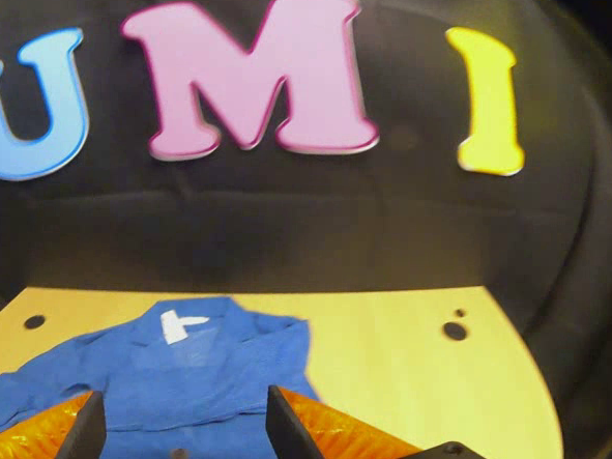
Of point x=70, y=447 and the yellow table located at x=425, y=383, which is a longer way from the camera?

The yellow table located at x=425, y=383.

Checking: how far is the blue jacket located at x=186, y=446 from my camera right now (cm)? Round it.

30cm.

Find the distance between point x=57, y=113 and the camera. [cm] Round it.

43cm.

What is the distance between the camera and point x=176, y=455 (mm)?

287mm.

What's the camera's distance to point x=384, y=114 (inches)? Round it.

21in.

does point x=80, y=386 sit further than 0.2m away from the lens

Yes.

